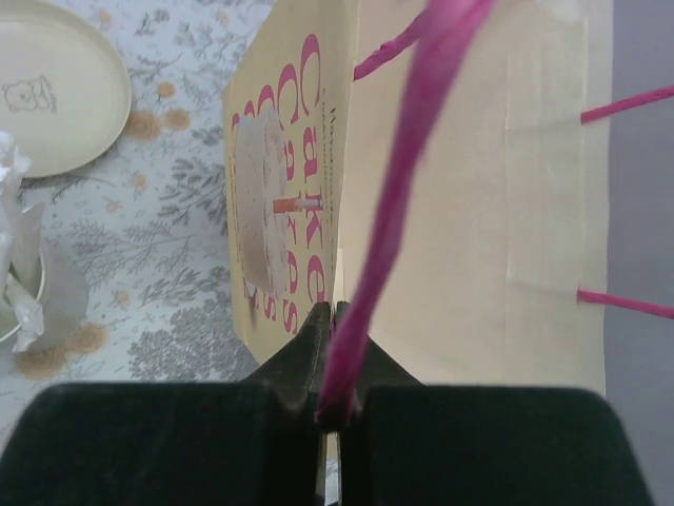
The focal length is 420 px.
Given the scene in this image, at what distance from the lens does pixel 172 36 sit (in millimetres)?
507

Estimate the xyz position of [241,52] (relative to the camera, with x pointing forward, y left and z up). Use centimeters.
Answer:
(53.7, 12.5, 26.8)

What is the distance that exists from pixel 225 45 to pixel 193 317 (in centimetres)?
34.8

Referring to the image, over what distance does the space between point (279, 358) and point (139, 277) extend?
0.405 meters

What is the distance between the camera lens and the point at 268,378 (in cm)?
8.0

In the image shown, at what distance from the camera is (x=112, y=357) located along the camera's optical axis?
42.0 cm

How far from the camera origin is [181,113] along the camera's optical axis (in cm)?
49.4

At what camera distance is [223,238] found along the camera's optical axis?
0.484 metres

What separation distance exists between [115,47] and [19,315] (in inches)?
13.41

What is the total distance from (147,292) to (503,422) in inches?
18.36

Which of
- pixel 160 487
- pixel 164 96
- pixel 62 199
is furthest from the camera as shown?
pixel 164 96

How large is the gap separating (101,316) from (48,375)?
2.77 inches

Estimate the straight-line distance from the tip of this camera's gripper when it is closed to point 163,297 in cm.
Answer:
35.4

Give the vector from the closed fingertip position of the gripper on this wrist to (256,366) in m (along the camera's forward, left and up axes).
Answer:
(0.321, 0.091, -0.104)

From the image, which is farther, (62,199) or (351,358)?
(62,199)

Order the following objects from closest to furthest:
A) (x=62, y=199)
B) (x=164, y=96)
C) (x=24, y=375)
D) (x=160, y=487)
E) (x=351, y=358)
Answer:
(x=160, y=487), (x=351, y=358), (x=24, y=375), (x=62, y=199), (x=164, y=96)

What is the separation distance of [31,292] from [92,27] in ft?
1.068

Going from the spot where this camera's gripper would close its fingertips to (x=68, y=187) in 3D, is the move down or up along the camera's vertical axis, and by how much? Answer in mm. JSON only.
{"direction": "up", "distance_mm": 94}

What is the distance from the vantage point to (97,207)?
1.447 ft

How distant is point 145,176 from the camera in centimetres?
46.5

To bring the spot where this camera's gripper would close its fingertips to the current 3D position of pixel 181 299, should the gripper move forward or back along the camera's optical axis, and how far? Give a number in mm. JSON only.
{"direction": "forward", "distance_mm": 306}

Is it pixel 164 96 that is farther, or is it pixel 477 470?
pixel 164 96

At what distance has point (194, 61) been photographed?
0.511m

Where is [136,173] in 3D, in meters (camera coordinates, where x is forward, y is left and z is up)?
(0.462, 0.226, 0.094)

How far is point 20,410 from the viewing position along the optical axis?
38.5 cm

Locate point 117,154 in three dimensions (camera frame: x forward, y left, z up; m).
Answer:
(0.458, 0.246, 0.115)
